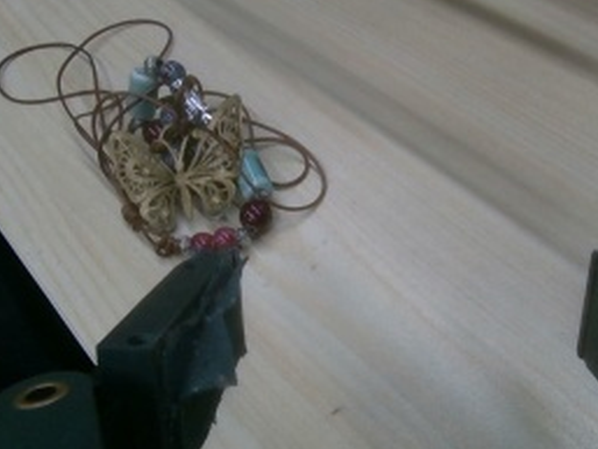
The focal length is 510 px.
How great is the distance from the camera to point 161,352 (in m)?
0.067

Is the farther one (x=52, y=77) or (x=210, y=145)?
(x=52, y=77)

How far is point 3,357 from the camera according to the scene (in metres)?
0.271

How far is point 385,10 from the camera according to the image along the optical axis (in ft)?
0.667

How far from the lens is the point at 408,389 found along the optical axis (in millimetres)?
124

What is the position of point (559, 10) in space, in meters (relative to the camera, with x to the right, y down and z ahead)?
(0.101, -0.083, 0.187)

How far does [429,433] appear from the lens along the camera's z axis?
0.117m

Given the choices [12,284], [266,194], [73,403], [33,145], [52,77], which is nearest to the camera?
[73,403]

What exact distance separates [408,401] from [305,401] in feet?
0.085

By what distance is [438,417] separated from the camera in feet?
0.390

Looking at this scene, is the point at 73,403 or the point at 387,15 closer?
the point at 73,403

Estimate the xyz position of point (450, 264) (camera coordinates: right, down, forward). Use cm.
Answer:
(4.3, 1.1, 13.9)

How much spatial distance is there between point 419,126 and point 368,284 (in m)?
0.061

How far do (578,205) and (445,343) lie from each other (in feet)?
0.195

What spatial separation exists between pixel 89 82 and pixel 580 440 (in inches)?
8.06

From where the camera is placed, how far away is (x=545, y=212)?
0.142 metres

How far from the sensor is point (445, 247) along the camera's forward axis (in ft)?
0.465

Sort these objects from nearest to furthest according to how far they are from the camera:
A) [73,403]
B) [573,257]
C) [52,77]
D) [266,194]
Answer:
[73,403]
[573,257]
[266,194]
[52,77]

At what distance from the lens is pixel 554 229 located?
0.456 ft

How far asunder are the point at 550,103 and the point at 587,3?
5.7cm

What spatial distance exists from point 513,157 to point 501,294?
4.9 cm

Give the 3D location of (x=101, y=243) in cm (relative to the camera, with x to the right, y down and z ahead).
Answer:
(-6.0, 0.6, 16.4)
